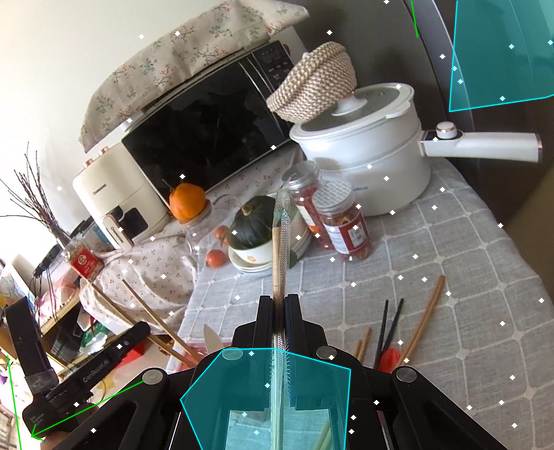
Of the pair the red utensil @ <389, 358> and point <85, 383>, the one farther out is the red utensil @ <389, 358>.
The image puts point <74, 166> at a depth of 72.5 cm.
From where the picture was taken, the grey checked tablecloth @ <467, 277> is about 25.8 cm away.
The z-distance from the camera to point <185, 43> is 41.9 cm.
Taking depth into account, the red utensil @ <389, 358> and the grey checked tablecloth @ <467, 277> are 14.8 cm apart.
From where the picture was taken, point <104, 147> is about 60.5 cm away.
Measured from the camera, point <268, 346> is 8.2 cm away.
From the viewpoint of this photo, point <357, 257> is 37.9 cm away.
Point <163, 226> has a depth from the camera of 70.1 cm.
